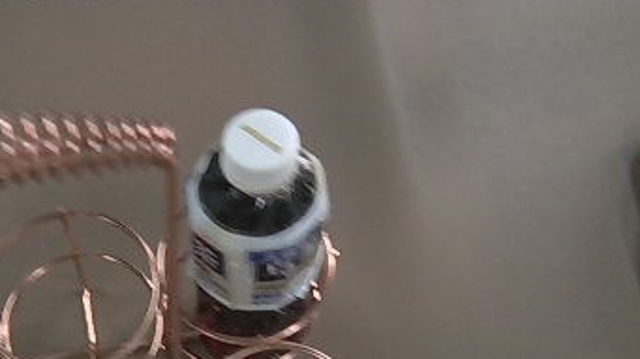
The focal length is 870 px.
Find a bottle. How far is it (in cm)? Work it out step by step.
Location: (258, 202)
Edges: (192, 235), (323, 224)
Size in pixels = √((323 - 192)² + (235 - 224)²) = 131 px
True size ≈ 6.2 cm
Depth = focal length × true size / size in pixels = 870 × 6.2 / 131 = 41.2 cm
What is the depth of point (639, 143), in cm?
61.8
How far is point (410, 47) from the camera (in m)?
0.64
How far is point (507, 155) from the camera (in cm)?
60.9
